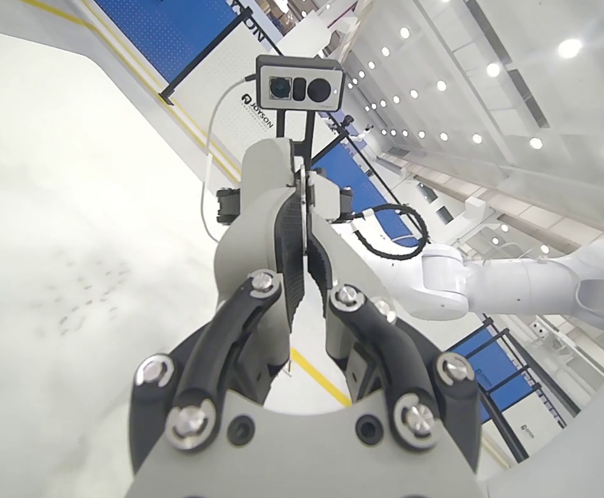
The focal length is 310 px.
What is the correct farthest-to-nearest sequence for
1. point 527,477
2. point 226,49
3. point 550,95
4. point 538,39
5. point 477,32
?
point 477,32 > point 550,95 > point 538,39 > point 226,49 > point 527,477

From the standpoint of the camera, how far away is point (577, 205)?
15.958 feet

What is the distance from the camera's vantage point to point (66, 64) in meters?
0.459

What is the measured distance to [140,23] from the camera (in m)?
2.496

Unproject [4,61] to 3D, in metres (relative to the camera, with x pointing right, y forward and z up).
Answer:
(-0.374, 0.343, 0.232)

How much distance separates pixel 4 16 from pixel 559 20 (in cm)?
547.3

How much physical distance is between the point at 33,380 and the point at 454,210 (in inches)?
278.82

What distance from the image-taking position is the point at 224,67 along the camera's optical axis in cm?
268.3

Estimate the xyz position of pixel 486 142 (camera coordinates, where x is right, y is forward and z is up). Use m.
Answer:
(3.855, 5.942, 2.215)

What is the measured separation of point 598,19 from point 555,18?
53.8 cm

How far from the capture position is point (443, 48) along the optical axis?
5.119 metres

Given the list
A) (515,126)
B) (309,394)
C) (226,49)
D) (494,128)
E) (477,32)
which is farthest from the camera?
(494,128)

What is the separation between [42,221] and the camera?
0.280 metres

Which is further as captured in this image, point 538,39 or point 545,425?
point 545,425

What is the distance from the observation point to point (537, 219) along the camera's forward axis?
540.8 centimetres

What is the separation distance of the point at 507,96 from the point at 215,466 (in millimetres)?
6469

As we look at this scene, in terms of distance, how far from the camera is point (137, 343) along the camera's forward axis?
0.297 metres

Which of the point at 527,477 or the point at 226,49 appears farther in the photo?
the point at 226,49

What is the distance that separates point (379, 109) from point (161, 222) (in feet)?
24.093

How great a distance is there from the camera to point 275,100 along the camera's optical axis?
222 mm

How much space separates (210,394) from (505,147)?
282.88 inches

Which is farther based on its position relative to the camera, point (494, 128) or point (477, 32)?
point (494, 128)

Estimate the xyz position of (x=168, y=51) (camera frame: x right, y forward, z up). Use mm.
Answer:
(-1232, 2612, 1798)
